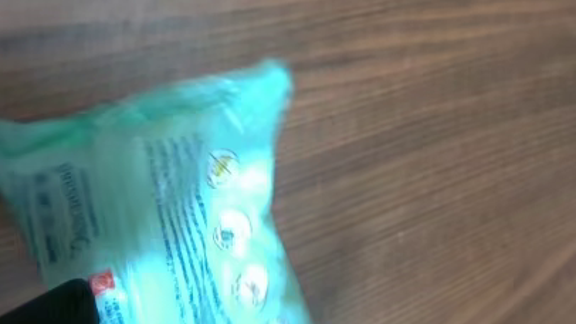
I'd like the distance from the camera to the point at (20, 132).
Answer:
Approx. 13.1 centimetres
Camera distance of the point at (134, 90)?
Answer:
Approx. 14.7 centimetres
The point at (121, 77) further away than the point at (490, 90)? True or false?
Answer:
False
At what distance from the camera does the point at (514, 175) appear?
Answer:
Approx. 21.3 centimetres
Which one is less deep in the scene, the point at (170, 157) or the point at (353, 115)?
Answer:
The point at (170, 157)
